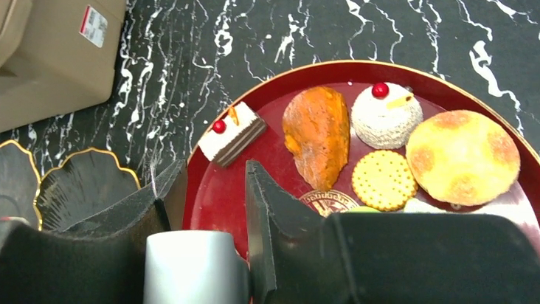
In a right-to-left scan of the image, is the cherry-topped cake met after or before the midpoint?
before
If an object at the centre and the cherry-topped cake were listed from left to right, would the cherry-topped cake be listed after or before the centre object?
after
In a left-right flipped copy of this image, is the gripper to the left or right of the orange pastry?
right
